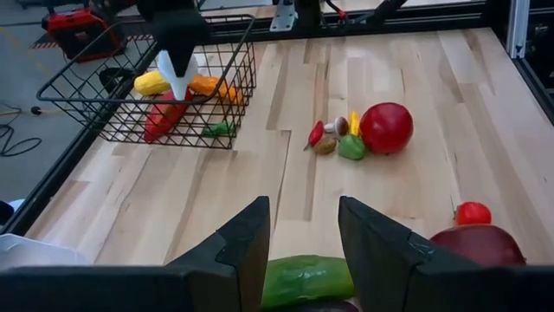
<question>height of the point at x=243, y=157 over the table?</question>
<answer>Measured up from the table, the point at x=243, y=157 is at 0.0 in.</answer>
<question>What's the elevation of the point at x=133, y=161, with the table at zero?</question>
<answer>Relative to the table, the height of the point at x=133, y=161 is 0.0 in.</answer>
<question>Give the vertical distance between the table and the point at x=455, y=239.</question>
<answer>Measured up from the table, the point at x=455, y=239 is at 2.1 in.</answer>
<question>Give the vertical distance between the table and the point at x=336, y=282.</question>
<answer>Measured up from the table, the point at x=336, y=282 is at 1.2 in.</answer>
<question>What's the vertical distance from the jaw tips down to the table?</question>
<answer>The fingertips are 8.8 in off the table.</answer>
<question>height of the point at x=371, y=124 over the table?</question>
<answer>Relative to the table, the height of the point at x=371, y=124 is 1.7 in.</answer>
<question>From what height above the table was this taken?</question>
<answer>The camera is 12.6 in above the table.</answer>
